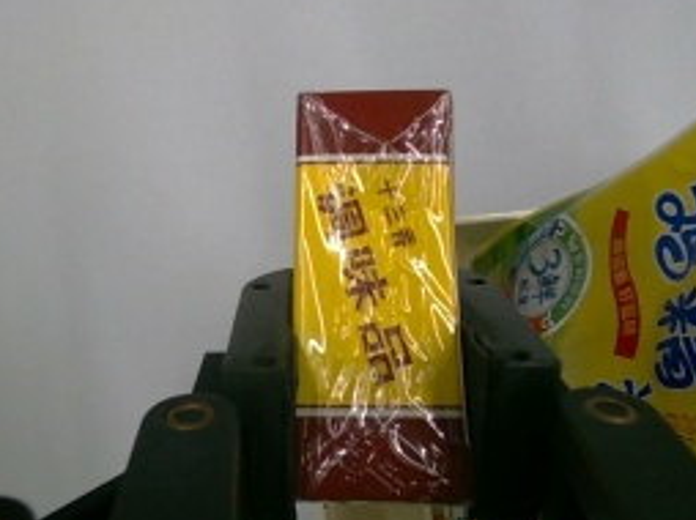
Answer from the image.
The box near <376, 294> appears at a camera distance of 8.9cm.
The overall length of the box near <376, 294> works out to 6.2cm.
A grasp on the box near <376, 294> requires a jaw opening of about 2.4cm.
